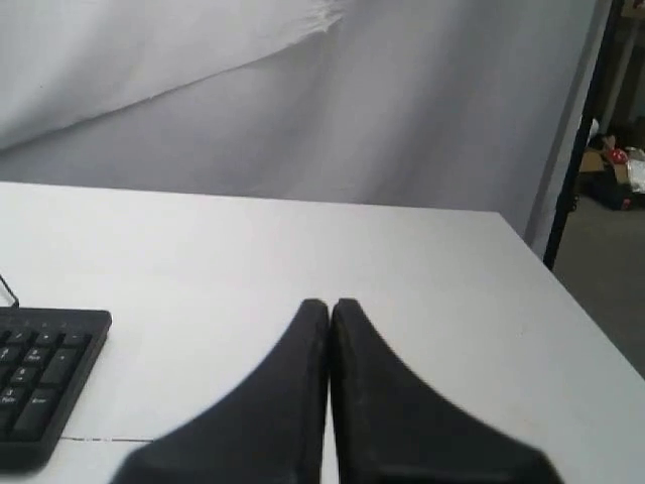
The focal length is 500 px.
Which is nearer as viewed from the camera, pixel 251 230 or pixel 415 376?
pixel 415 376

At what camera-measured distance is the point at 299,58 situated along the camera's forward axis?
87.4cm

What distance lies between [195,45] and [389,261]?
53.2 cm

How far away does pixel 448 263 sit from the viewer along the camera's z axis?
579 millimetres

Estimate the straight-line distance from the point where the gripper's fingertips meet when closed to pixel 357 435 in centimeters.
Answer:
6.0

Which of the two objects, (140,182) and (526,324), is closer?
(526,324)

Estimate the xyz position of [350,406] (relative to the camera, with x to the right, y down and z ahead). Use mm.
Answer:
(4, 26, 71)

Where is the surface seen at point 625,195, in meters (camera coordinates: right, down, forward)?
(1.688, -0.148, 2.793)

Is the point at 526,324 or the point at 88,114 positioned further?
the point at 88,114

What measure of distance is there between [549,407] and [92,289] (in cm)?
40.9

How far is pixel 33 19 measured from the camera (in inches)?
31.56

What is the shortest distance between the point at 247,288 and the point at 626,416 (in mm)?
338

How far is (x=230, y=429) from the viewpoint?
6.3 cm

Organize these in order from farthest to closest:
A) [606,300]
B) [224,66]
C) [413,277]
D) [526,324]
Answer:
[606,300] > [224,66] > [413,277] > [526,324]

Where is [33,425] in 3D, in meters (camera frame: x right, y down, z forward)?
(-0.178, 0.125, 0.309)

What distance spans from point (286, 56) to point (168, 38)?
19.9 centimetres

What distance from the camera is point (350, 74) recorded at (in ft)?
2.929

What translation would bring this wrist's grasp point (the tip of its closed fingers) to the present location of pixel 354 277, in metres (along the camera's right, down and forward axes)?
(0.033, 0.026, 0.411)

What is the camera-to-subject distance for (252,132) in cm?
93.1

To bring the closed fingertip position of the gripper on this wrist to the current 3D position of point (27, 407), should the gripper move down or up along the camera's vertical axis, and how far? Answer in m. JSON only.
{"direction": "down", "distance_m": 0.085}

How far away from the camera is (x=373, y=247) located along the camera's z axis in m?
0.597

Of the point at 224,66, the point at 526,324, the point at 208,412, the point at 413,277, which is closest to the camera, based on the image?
the point at 208,412

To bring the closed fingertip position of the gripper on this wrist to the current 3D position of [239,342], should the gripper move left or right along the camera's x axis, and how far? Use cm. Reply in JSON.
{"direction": "left", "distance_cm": 7.2}

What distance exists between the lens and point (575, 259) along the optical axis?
231.4 cm

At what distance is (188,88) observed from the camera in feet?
2.893

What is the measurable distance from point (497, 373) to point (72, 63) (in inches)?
31.86

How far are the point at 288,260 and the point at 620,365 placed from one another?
1.080ft
